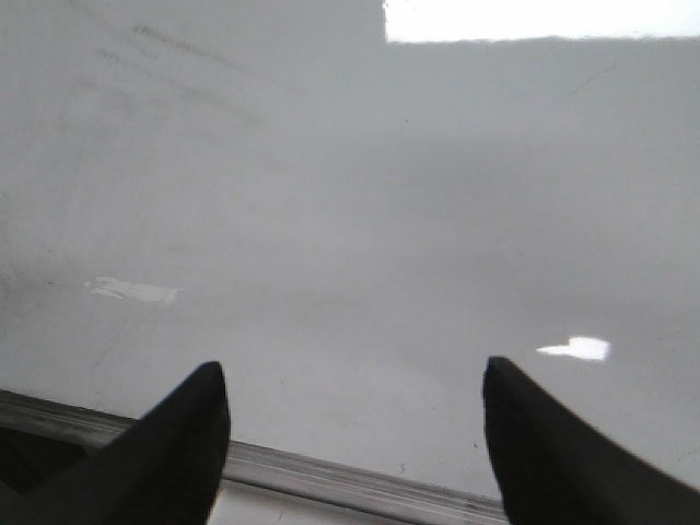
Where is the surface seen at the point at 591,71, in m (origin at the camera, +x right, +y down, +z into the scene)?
(0.111, -0.084, 0.254)

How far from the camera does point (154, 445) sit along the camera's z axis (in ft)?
0.262

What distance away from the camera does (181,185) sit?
302mm

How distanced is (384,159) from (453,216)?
0.046m

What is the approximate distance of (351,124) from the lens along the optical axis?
281 mm

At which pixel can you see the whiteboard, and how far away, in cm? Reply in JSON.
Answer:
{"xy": [350, 197], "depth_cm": 28.0}

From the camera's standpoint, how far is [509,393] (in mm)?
95

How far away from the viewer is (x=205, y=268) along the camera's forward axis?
297 mm

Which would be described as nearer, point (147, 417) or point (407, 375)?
point (147, 417)

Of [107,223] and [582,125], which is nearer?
[582,125]

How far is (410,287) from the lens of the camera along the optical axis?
272 millimetres

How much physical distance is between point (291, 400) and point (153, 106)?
0.183 metres

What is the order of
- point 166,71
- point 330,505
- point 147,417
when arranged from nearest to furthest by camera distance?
point 147,417
point 330,505
point 166,71

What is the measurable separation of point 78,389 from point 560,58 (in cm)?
31.4

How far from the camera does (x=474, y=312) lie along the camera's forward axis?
265mm

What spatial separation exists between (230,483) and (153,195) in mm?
166

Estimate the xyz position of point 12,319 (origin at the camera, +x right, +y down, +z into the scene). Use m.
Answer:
(-0.205, 0.041, 0.325)

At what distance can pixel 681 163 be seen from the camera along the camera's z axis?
0.246m
